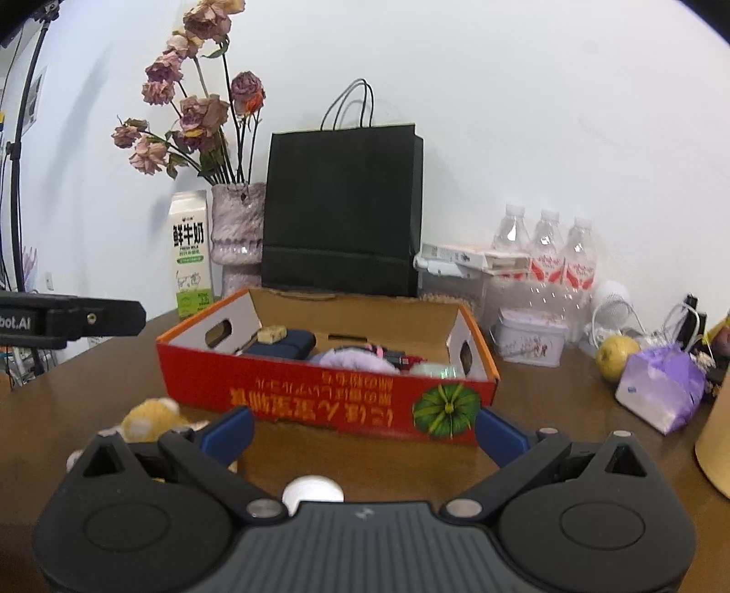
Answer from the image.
From the viewpoint of this photo, the red box at pixel 319,388 is twenty-eight centimetres away.
In this image, the depth of point 503,431 is roughly ten centimetres.
The picture puts point 617,392 at a depth of thirty-four centimetres.
The estimated distance from the red box at pixel 319,388 to point 447,262 is twenty-eight centimetres.
